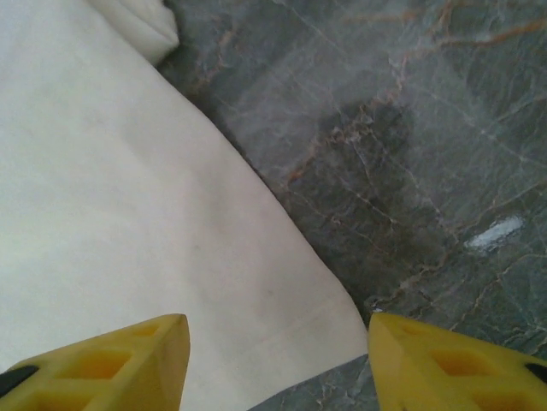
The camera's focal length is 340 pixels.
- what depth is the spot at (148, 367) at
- 67 millimetres
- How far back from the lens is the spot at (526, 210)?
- 100 millimetres
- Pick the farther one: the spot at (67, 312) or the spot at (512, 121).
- The spot at (67, 312)
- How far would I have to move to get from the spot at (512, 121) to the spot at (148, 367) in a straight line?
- 115 millimetres
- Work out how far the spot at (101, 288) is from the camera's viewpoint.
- 144 millimetres
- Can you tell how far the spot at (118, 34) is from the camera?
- 122 millimetres
